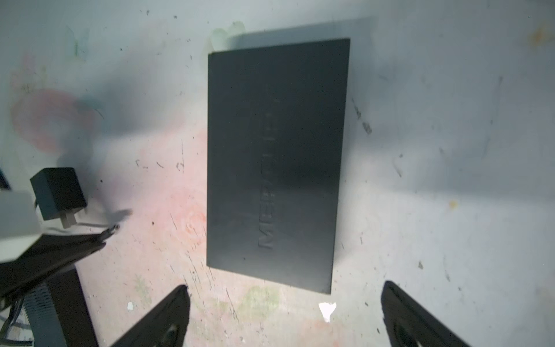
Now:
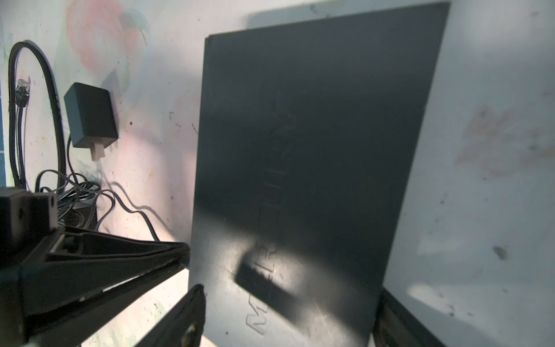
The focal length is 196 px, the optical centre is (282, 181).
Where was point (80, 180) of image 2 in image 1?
hidden
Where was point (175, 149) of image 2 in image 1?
[147, 185]
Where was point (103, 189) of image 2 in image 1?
hidden
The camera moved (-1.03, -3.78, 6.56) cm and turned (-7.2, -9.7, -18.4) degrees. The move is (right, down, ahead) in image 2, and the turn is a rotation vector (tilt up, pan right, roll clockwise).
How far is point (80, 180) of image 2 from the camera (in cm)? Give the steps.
Match in image 1: hidden, so can't triangulate
Depth ≈ 25.1 cm
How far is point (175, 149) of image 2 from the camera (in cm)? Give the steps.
Match in image 1: (147, 185)
Lens distortion: small
Without the rotation = (147, 185) rotated by (7.2, 9.7, 18.4) degrees = (198, 127)
Disparity in x = 198 - 175 = 23 px
Pixels from centre = 198 - 282 = -84 px
Depth = (focal length · move right - pixels from centre · move ahead) / disparity = (196 · (-1.03) - (-84) · 6.56) / 23 = (-201.88 - (-551.04)) / 23 = 349.16 / 23 = 15.2 cm
